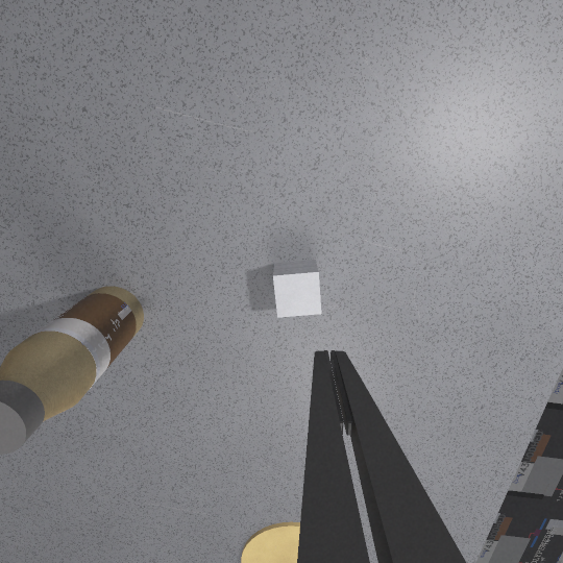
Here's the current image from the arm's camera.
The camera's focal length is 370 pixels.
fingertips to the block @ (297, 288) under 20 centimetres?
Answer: Yes
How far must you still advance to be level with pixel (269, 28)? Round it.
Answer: ~6 inches
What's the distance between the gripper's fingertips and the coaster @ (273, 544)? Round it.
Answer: ~12 inches
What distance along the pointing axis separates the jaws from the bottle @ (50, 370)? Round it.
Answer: ~2 inches
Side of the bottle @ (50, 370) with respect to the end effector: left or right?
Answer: Left
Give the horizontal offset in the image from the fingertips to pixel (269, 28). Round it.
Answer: 1 inch left
